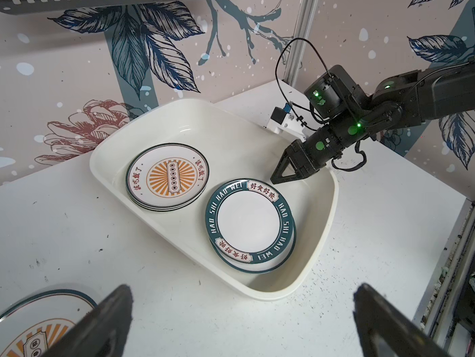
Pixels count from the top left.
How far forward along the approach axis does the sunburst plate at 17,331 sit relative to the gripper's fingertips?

roughly 138 millimetres

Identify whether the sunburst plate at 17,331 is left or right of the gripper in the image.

left

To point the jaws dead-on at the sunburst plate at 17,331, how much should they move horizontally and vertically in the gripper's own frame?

left 325 millimetres, down 266 millimetres

